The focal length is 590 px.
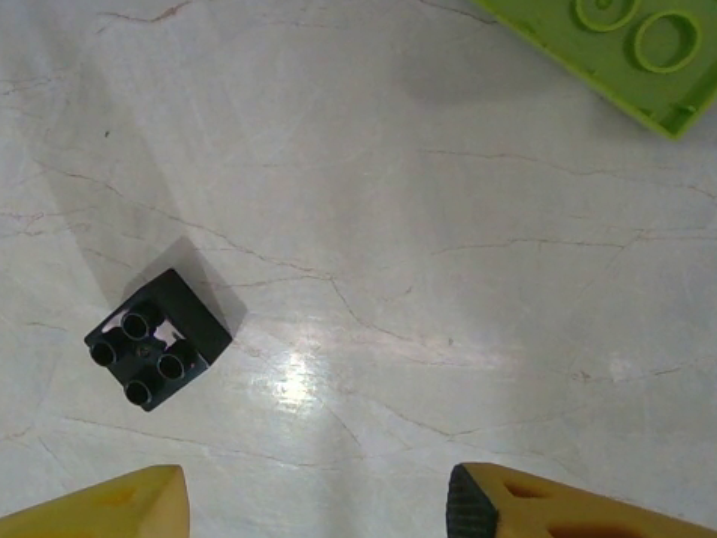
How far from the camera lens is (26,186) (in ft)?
0.617

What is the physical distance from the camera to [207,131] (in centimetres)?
17.2

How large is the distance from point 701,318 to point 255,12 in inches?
5.73

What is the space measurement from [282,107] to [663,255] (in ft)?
0.360

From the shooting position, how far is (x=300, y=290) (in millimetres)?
183

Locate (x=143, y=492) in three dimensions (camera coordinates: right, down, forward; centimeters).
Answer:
(-2.9, 3.0, 7.7)

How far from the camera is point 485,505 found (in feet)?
0.253

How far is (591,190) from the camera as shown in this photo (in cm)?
15.9

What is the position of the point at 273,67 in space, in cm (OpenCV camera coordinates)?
(-2.4, -5.6, 16.3)

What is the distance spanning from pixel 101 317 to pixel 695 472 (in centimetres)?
19.3

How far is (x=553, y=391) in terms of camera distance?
0.179 m

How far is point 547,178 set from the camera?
16.0 cm

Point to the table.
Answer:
(512, 285)

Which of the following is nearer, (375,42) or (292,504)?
(375,42)

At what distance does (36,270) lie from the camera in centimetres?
19.8

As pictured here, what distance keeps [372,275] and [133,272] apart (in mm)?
80

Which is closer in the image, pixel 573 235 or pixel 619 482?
pixel 573 235

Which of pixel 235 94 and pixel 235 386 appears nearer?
pixel 235 94
